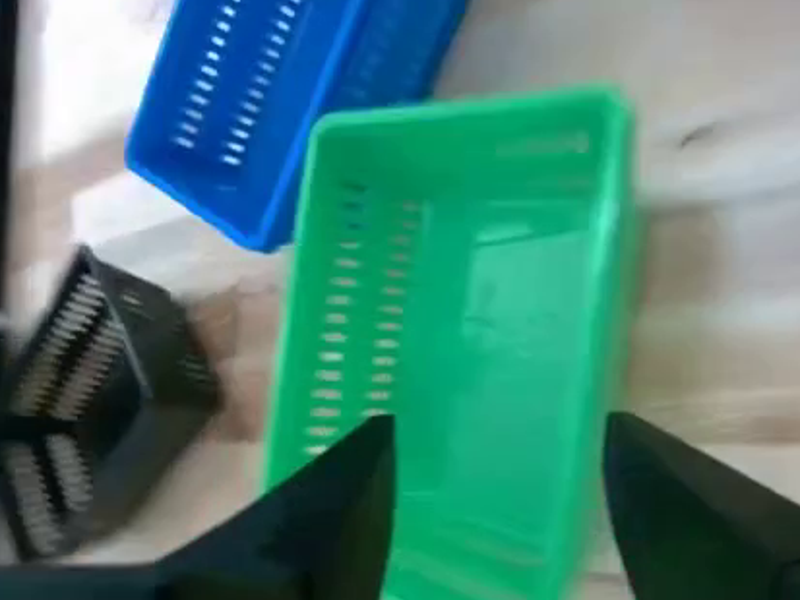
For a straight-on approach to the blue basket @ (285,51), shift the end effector eighty-nine millimetres to the left and seventy-nine millimetres up.
